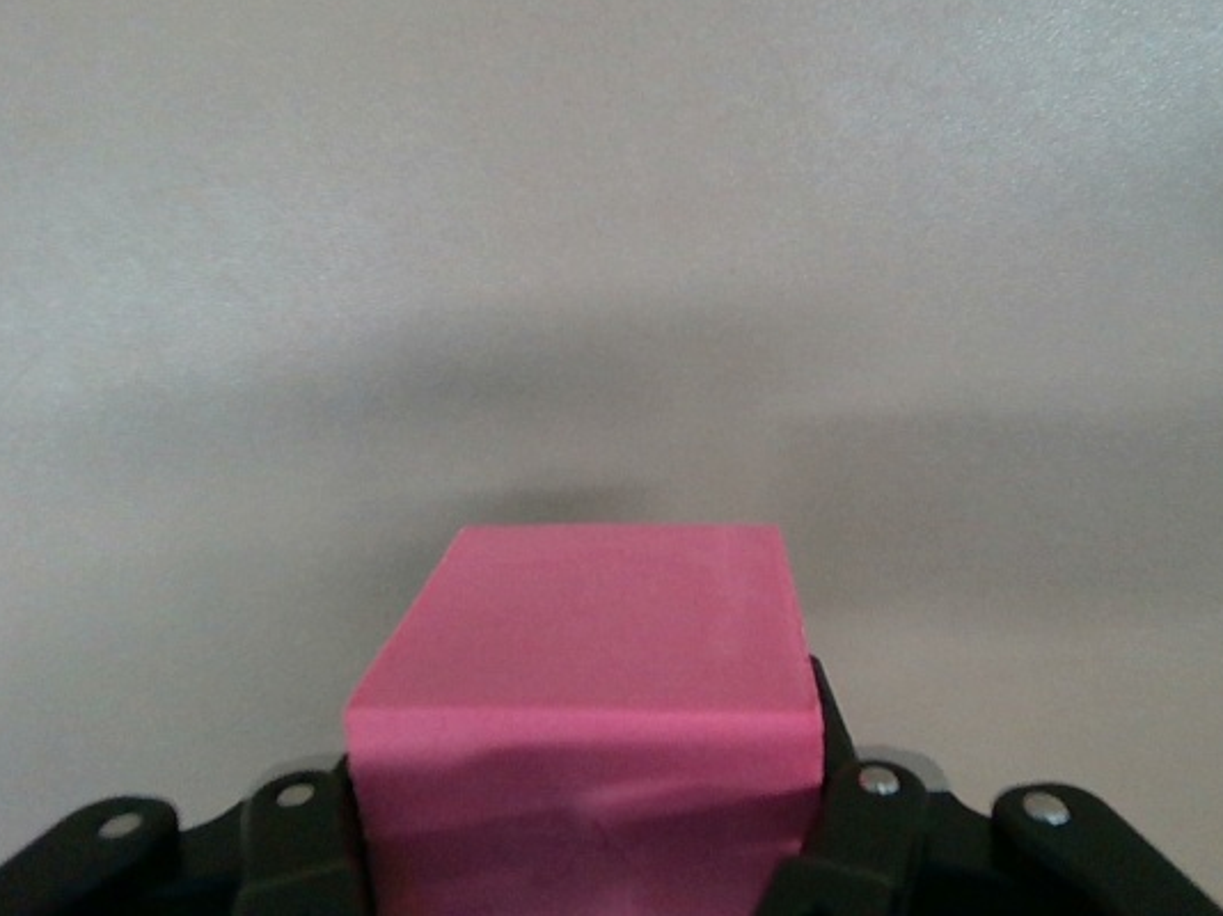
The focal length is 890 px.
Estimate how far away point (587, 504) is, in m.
0.269
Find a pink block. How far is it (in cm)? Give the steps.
Pixel: (585, 722)
Edge pixels: (346, 721), (821, 721)
Span in pixels = 821 − 346 = 475 px
Physical span ≈ 5.9 cm
Distance = focal length × physical span / span in pixels = 890 × 5.9 / 475 = 11.1 cm
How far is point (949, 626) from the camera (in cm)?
26.2
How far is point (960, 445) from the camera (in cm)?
25.3
